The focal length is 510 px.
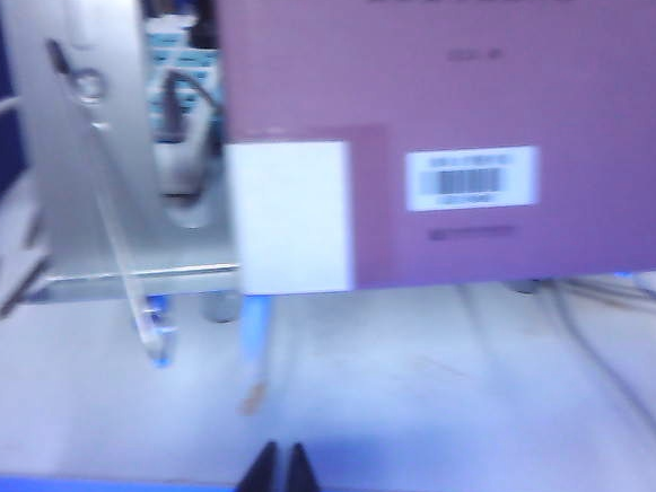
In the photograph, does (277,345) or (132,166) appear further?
(277,345)

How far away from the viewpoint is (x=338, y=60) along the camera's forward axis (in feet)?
0.478

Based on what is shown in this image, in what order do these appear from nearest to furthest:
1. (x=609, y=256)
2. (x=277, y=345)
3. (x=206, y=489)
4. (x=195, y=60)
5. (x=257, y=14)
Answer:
1. (x=257, y=14)
2. (x=609, y=256)
3. (x=206, y=489)
4. (x=277, y=345)
5. (x=195, y=60)

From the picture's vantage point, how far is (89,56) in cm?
17.6

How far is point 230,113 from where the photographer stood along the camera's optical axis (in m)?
0.146

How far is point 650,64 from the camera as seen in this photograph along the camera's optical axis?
156 millimetres

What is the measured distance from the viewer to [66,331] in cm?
26.3

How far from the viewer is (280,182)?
0.150 m

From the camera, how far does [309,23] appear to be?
14.3 cm

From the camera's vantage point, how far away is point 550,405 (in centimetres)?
22.8

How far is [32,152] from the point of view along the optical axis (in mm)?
180

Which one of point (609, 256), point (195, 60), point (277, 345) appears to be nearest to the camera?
point (609, 256)

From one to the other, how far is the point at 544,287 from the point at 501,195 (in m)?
0.146

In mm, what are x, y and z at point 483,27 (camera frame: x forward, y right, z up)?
(148, 45, 63)

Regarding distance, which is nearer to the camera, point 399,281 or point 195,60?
point 399,281

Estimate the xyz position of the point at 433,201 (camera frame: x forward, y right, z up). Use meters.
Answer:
(0.156, 0.032, 0.014)

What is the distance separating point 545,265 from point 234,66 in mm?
113

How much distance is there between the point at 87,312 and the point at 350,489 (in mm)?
165

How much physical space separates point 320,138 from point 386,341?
0.451 feet

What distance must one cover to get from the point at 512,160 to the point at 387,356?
12.6cm

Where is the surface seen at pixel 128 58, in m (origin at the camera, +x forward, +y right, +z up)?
(0.178, -0.069, 0.065)

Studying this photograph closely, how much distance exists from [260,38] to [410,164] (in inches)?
2.18
